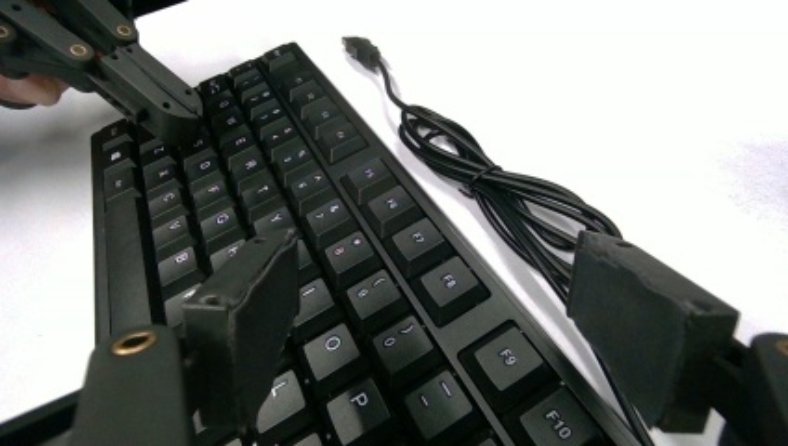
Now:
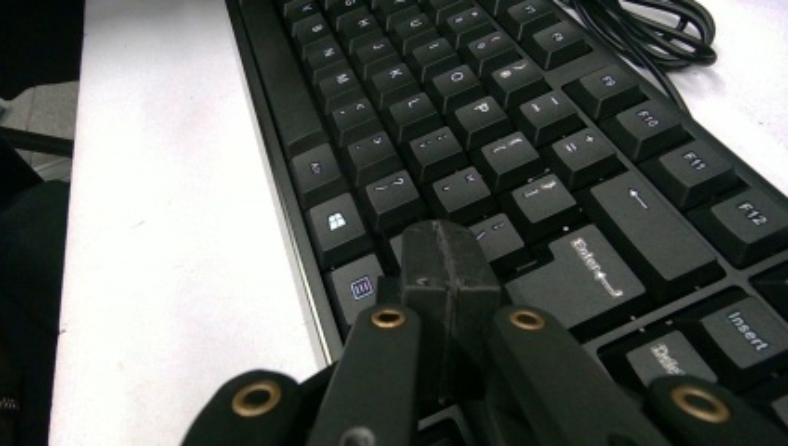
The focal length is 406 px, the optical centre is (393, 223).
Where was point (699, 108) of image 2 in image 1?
hidden
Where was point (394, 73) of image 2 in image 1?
hidden
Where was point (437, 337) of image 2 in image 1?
on the gripper
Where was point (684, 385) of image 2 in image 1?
on the gripper
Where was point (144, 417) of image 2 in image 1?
out of view
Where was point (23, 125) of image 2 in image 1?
out of view
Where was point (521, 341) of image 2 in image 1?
on the gripper
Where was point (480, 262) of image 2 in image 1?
on the gripper
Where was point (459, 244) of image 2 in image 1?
on the gripper
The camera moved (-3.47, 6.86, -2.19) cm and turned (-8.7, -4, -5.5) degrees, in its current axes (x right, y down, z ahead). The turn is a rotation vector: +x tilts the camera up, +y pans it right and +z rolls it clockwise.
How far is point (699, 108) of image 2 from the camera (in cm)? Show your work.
In image 1: hidden, so can't triangulate
Depth ≈ 14.5 cm
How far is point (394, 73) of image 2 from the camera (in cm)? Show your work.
In image 1: hidden, so can't triangulate
Depth ≈ 15.4 cm
